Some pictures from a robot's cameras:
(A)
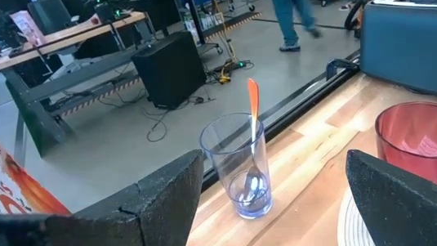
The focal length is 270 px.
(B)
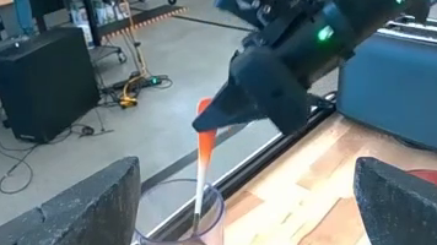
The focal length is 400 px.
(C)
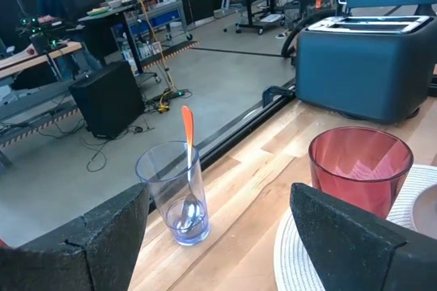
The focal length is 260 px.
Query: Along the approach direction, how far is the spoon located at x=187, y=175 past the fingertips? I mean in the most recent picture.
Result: About 0.199 m.
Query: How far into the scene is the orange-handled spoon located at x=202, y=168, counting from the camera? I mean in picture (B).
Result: It's about 0.373 m away.
